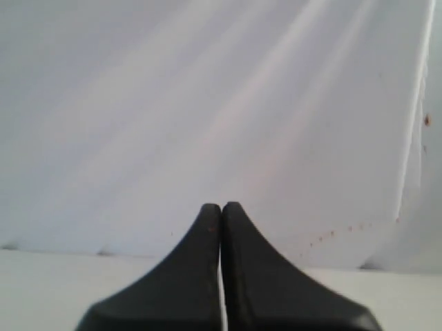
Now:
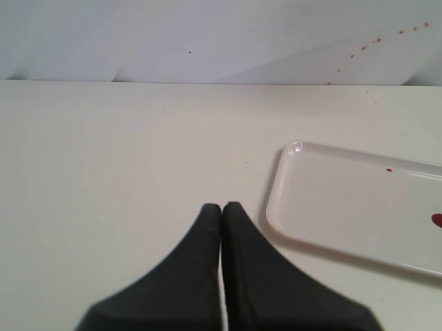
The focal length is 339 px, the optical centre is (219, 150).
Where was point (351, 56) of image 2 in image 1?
[311, 244]
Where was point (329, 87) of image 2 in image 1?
hidden
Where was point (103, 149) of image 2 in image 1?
out of view
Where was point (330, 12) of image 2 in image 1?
[290, 210]
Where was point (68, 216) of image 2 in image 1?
out of view
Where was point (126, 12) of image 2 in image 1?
[123, 199]
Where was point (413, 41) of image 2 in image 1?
[360, 236]
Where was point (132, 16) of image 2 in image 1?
[128, 202]
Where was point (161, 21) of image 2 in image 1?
[152, 207]
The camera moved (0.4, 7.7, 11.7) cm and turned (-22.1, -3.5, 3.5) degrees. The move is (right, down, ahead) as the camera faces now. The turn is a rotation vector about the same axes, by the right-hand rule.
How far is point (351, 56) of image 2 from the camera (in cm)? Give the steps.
Same point in image 1: (311, 244)
Lens distortion: small
With the camera's turn undone = (311, 244) rotated by (22.1, 3.5, -3.5) degrees = (333, 105)
Shift in y = 105 − 56 = 49 px
Pixels from centre = 105 − 150 = -45 px
Depth = (focal length × move down − pixels from centre × move ahead) ÷ shift = (339 × 7.7 − (-45) × 11.7) ÷ 49 = (2610.3 − (-526.5)) ÷ 49 = 3136.8 ÷ 49 = 64.0 cm
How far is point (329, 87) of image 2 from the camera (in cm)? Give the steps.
Same point in image 1: hidden, so can't triangulate
Depth ≈ 68.1 cm
